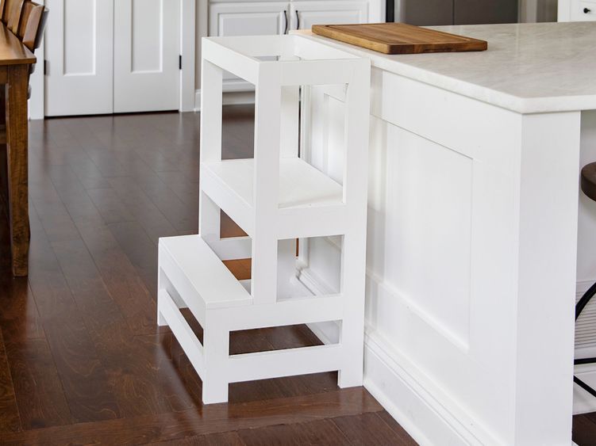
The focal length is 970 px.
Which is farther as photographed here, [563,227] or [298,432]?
[298,432]

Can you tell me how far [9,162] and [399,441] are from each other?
178cm

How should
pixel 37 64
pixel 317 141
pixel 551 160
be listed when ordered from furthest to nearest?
pixel 37 64, pixel 317 141, pixel 551 160

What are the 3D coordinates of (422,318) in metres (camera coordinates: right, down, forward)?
(0.29, 0.22, 2.28)

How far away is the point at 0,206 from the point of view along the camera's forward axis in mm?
4200

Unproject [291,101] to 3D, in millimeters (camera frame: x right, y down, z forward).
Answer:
(-19, -362, 2871)

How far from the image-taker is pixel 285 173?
2.71 m

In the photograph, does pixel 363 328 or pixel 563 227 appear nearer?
pixel 563 227

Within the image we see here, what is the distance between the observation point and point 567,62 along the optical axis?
2187 millimetres

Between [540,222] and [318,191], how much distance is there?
804 mm

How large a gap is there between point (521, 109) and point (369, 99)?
661mm

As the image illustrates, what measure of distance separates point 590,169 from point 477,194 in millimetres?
300

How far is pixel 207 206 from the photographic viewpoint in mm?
2882

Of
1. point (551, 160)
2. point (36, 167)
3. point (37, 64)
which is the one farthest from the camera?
point (37, 64)

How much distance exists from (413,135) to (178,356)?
0.94 m

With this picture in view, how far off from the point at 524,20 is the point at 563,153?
4815mm

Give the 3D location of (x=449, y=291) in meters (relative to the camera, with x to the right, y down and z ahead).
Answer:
(0.34, 0.15, 2.16)

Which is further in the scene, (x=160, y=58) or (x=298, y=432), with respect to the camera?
(x=160, y=58)

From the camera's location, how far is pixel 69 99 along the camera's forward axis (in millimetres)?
6369

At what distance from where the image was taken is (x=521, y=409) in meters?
1.90

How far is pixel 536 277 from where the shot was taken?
1.85m

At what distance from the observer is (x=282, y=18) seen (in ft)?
22.2

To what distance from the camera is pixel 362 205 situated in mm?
2412
